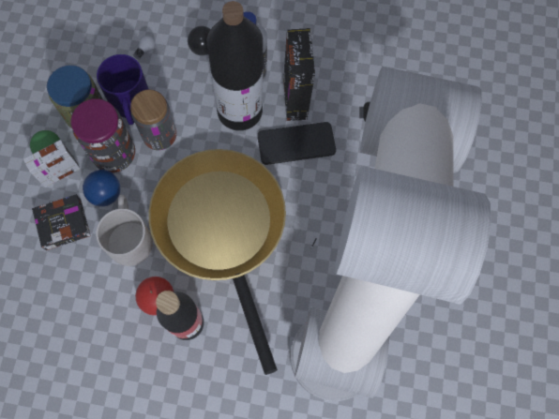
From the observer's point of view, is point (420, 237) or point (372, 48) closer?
point (420, 237)

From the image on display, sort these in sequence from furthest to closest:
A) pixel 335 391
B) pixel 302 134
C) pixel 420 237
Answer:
pixel 302 134 > pixel 335 391 > pixel 420 237

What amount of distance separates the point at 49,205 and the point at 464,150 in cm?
72.0

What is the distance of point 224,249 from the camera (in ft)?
3.51

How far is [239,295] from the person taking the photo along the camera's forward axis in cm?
100.3

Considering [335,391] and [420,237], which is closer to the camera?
[420,237]

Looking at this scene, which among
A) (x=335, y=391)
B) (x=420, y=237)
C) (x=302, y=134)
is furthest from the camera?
(x=302, y=134)

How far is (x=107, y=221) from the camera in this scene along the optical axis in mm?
1023

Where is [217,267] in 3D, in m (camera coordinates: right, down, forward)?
(-0.110, 0.103, 1.059)

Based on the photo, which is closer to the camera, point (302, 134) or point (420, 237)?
point (420, 237)

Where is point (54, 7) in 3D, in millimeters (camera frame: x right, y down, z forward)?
(-461, -414, 1217)

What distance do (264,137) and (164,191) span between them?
0.705ft

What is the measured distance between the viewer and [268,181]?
1080 mm

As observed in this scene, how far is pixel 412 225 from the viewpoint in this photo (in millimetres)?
530

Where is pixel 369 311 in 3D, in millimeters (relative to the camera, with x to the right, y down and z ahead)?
(96, 110, 657)

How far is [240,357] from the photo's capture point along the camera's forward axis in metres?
1.02

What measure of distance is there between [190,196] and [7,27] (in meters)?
0.53

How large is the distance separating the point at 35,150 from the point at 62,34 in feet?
0.92

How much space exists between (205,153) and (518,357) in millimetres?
639

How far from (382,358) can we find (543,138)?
1.894ft

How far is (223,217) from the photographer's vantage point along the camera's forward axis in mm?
1087

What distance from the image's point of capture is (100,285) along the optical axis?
104.7 cm

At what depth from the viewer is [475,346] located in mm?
1037
